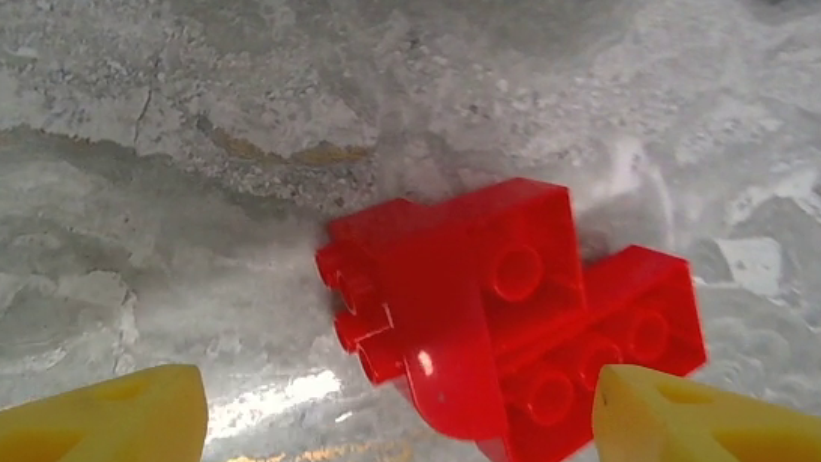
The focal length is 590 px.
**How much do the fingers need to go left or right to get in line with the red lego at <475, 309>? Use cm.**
The left-right offset of the red lego at <475, 309> with respect to the end effector is 1.6 centimetres right.

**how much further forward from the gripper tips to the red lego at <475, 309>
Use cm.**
Along the tool axis, the red lego at <475, 309> sits beyond the tool tip by 2.7 centimetres.

